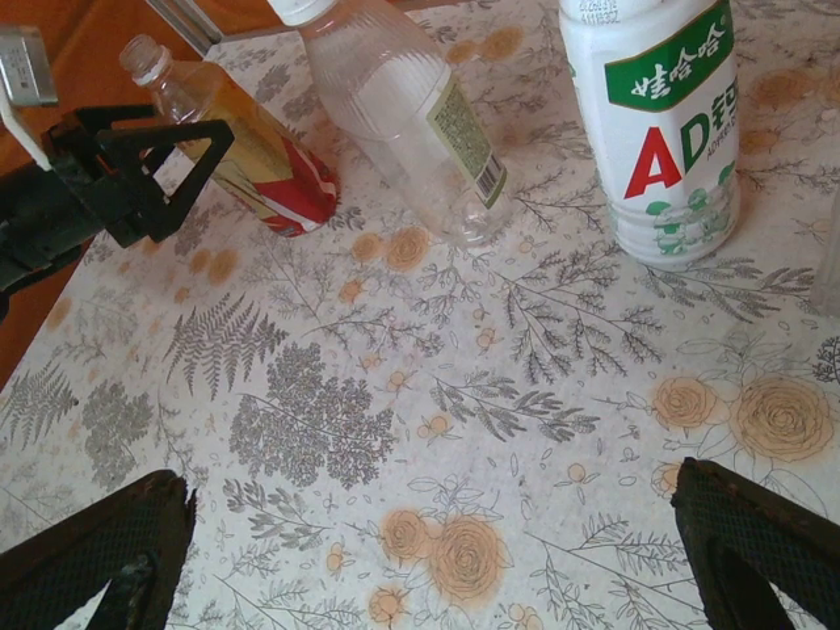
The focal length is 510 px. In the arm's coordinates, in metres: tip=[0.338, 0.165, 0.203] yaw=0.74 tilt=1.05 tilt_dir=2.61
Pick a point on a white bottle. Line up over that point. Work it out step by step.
White bottle: at (663, 133)
Going straight down, the gripper lands at: (614, 558)
Offset right in the picture ≈ 0.064 m
Offset up in the picture ≈ 0.140 m
Picture right, in the arm's axes = (cos(yaw), sin(yaw)) = (cos(0.74), sin(0.74)) = (0.738, 0.674)
Picture up, in the arm's axes = (-sin(yaw), cos(yaw)) = (-0.674, 0.738)
Move = offset right × picture right + offset up × picture up = 0.064 × (0.738, 0.674) + 0.140 × (-0.674, 0.738) = (-0.047, 0.146) m
New position = tip + move = (0.338, 0.165) + (-0.047, 0.146) = (0.291, 0.311) m
Length of the move = √((-0.047)² + 0.146²) = 0.153 m
Lined up to begin with (within 0.02 m)? 0.153 ≥ 0.02, so no
